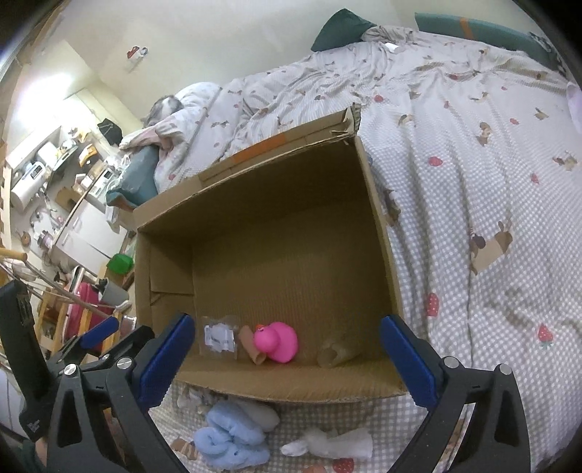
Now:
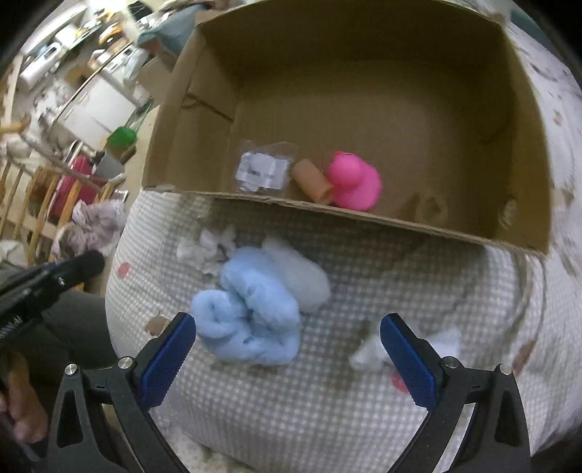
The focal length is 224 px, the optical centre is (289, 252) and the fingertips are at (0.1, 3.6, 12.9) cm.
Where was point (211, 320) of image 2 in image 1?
[209, 444]
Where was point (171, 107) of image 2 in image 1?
[142, 309]
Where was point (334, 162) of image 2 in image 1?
[256, 336]
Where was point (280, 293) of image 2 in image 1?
[249, 425]
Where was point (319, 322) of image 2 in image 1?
[275, 437]
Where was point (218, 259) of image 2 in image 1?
[205, 404]
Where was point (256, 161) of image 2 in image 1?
[214, 332]
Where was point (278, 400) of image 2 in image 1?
out of view
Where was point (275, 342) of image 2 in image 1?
[254, 450]
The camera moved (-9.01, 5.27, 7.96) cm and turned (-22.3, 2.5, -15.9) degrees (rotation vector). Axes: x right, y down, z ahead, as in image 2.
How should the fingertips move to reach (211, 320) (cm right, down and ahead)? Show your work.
Match in image 1: (209, 444)
Lens distortion: too large to triangulate
Depth ≈ 11.8 cm
Right of the camera ≈ -4.5 cm
Down from the camera ≈ 3.9 cm
Offset = (right, down, depth) - fingertips = (-4.5, 3.9, 11.8) - (0.1, 3.6, 12.9) = (-4.6, 0.3, -1.1) cm
Is that point where the fingertips would close? maybe
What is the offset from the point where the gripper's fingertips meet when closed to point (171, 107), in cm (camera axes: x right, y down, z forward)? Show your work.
Match in image 1: (142, 309)
Lens distortion: too large to triangulate
Depth ≈ 14.7 cm
Right of the camera ≈ -10.4 cm
Down from the camera ≈ -12.8 cm
Offset = (right, down, depth) - fingertips = (-10.4, -12.8, 14.7) - (0.1, 3.6, 12.9) = (-10.5, -16.4, 1.8) cm
Is that point where the fingertips would close? no
